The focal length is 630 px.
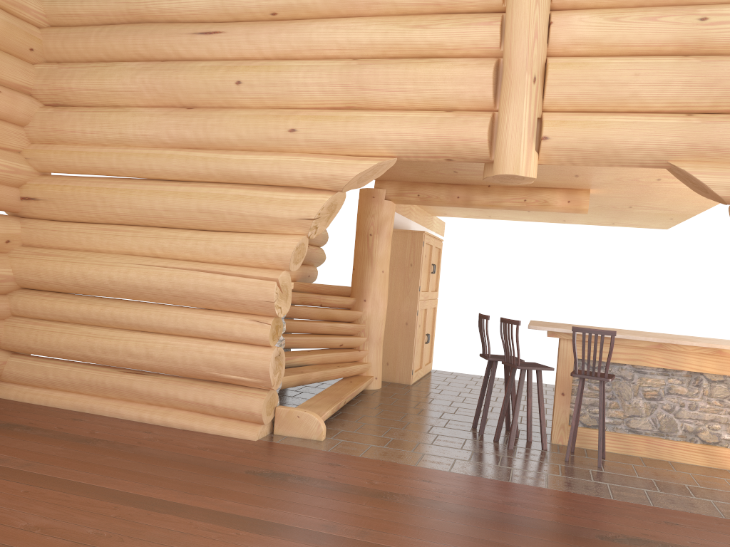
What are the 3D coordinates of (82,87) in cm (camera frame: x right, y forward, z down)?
(-297, 664, -195)

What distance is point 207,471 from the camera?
4.99 meters

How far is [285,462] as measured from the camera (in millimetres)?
5376

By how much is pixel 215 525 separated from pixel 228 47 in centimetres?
449

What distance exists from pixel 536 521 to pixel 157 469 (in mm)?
2882

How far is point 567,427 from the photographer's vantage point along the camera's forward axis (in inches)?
268

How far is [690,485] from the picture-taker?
5725 mm

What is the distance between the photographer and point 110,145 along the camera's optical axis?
6.66m

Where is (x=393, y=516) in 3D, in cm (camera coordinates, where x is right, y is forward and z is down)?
(20, 438, 168)

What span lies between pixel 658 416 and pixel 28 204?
7.12 metres

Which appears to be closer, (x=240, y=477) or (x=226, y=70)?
(x=240, y=477)

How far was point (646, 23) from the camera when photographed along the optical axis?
519 centimetres

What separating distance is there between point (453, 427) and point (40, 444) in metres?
4.20

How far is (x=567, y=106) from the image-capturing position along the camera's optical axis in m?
5.39

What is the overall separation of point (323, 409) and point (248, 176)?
8.30 ft

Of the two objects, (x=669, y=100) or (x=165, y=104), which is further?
(x=165, y=104)

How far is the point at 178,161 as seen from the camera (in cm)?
635

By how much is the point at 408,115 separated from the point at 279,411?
3.09 meters

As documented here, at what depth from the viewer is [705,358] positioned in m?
6.46

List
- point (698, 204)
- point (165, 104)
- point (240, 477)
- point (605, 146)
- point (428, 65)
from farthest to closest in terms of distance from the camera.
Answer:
point (698, 204)
point (165, 104)
point (428, 65)
point (605, 146)
point (240, 477)

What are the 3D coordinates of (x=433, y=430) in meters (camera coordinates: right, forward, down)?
(0.75, 6.97, 1.73)

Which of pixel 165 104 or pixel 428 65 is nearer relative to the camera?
pixel 428 65

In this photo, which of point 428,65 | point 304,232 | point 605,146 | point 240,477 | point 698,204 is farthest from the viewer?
point 698,204
